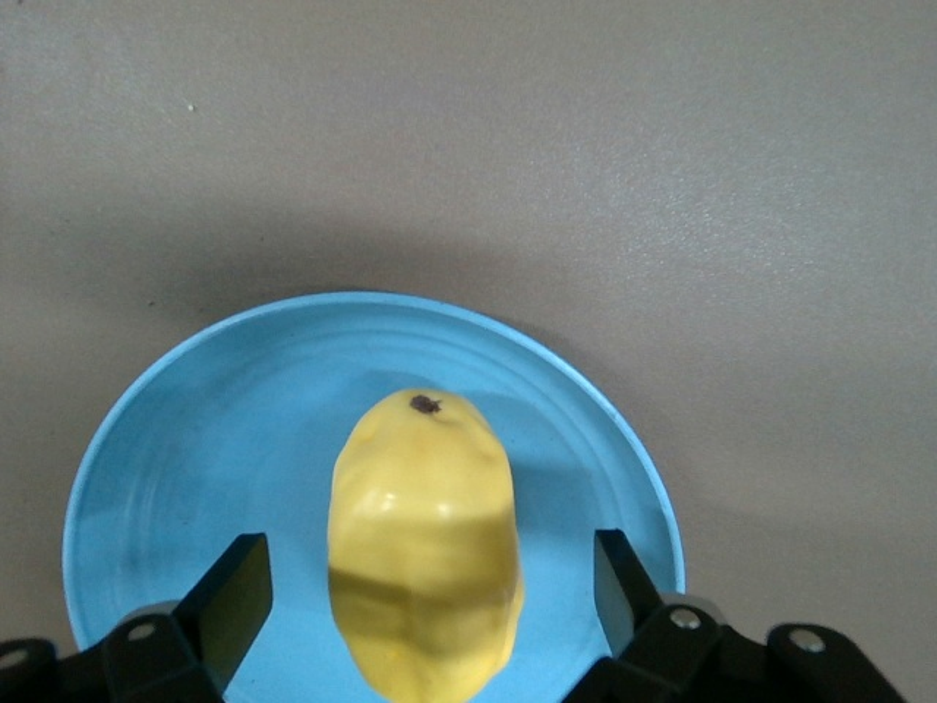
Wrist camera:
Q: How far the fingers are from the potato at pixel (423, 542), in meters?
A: 0.040 meters.
